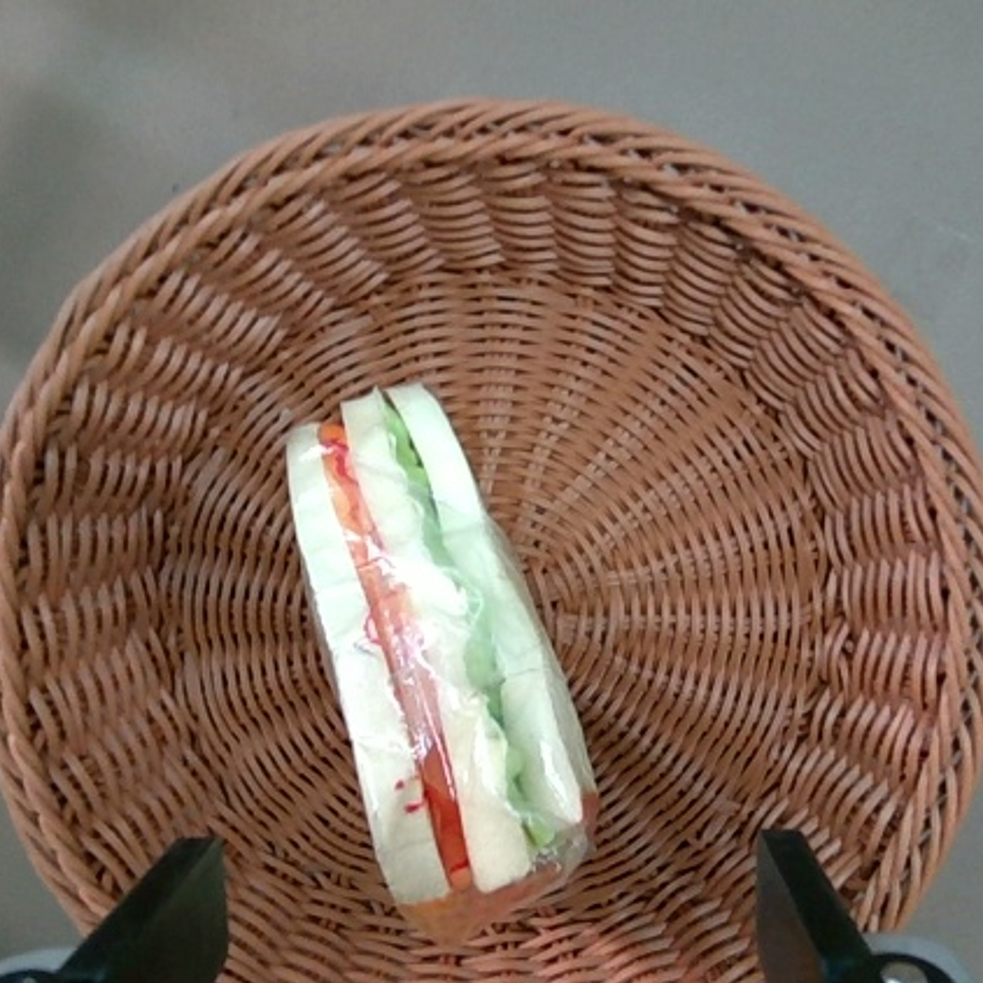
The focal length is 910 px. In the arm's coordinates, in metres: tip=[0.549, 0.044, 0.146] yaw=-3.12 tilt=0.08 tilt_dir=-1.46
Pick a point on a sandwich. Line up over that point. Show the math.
Sandwich: pixel (429, 667)
Where the gripper would land: (497, 741)
Offset right in the picture ≈ -0.017 m
Offset up in the picture ≈ 0.012 m
Picture right, in the arm's axes = (cos(yaw), sin(yaw)) = (cos(-3.12), sin(-3.12)) = (-1.000, -0.022)
Picture up, in the arm's axes = (-sin(yaw), cos(yaw)) = (0.022, -1.000)
Move = offset right · picture right + offset up · picture up = -0.017 · (-1.000, -0.022) + 0.012 · (0.022, -1.000) = (0.017, -0.012) m
New position = tip + move = (0.549, 0.044) + (0.017, -0.012) = (0.566, 0.032) m
Length of the move = √(0.017² + (-0.012)²) = 0.021 m
Lined up before moving (within 0.02 m)? 0.021 ≥ 0.02, so no
